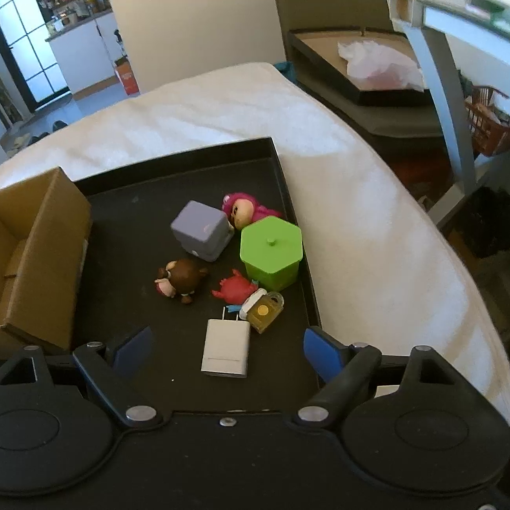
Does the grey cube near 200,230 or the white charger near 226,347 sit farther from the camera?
the grey cube
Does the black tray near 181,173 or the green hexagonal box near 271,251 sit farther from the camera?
the black tray
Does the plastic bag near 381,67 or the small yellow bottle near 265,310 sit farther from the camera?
the plastic bag
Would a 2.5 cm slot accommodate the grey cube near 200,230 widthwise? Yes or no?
no
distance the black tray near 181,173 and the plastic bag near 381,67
41.5 cm
